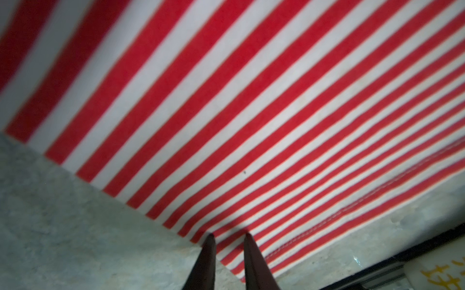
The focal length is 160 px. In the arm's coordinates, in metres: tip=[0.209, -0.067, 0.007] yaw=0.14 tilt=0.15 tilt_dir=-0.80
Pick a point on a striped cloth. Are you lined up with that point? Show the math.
Striped cloth: pixel (273, 119)
Going straight down, the gripper lands at: (227, 239)
Gap right in the picture: about 0.018 m
Gap up in the picture: about 0.069 m
Picture right, in the arm's axes = (cos(yaw), sin(yaw)) = (cos(0.14), sin(0.14)) = (0.990, 0.140)
Picture up, in the arm's axes = (-sin(yaw), cos(yaw)) = (-0.140, 0.990)
Move = gap right * picture right + gap up * picture up = 0.018 * (0.990, 0.140) + 0.069 * (-0.140, 0.990) = (0.008, 0.071) m
Target = tip + move = (0.209, -0.067) + (0.008, 0.071) = (0.217, 0.004) m
Length of the move = sqrt(0.008^2 + 0.071^2) = 0.071 m
Lined up (within 0.02 m)? 0.071 >= 0.02, so no
